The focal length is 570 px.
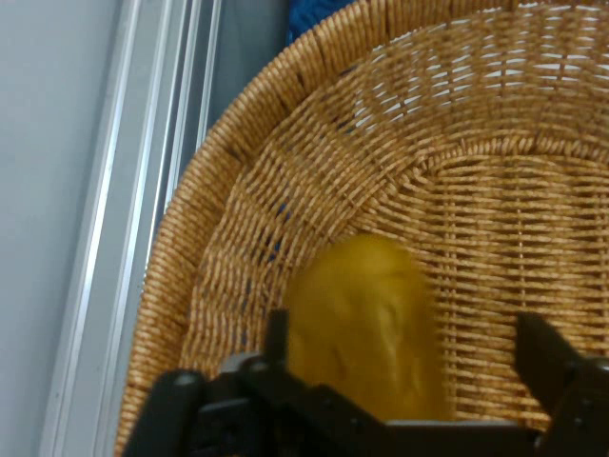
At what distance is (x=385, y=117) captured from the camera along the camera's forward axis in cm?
25.6

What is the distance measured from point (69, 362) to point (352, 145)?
0.20 metres

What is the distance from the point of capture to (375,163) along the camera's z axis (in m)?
0.26

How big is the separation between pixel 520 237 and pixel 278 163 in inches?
4.27

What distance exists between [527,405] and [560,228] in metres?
0.07

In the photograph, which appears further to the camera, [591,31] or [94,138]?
[94,138]

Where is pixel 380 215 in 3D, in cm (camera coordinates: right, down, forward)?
(3.5, -0.6, 26.7)

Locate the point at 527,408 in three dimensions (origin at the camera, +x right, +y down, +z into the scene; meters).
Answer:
(0.087, 0.071, 0.228)

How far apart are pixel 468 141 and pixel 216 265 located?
0.12 metres

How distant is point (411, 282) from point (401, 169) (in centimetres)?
7.0

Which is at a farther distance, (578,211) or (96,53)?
(96,53)

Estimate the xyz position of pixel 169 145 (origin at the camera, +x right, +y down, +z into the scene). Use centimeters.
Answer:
(-9.2, -5.6, 39.4)

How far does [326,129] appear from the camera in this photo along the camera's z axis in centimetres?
25.2

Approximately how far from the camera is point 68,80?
374mm

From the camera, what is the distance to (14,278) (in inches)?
12.85

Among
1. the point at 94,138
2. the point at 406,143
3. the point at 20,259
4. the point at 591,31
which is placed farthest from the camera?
the point at 94,138

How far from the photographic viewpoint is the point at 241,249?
0.25 meters

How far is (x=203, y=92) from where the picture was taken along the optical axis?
18.10 inches

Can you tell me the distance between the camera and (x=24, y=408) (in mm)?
314

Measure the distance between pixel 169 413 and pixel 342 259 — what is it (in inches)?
4.54

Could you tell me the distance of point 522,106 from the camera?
250mm

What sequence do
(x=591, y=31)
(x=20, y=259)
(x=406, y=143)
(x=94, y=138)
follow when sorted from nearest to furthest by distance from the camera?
(x=591, y=31)
(x=406, y=143)
(x=20, y=259)
(x=94, y=138)

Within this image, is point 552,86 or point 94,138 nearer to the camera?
point 552,86
